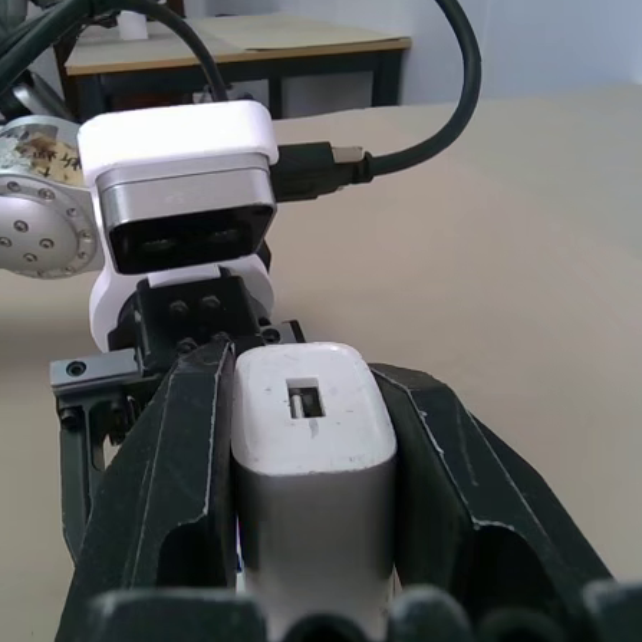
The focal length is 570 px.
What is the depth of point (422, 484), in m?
0.07
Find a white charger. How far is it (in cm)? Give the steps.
Pixel: (313, 437)
Edge pixels: (238, 493), (393, 491)
Apparent size = √((393 - 238)² + (493 - 491)²) = 155 px
Real size ≈ 2.1 cm
Depth = focal length × real size / apparent size = 570 × 2.1 / 155 = 7.7 cm
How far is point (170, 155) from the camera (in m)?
0.12
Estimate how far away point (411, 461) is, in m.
0.07
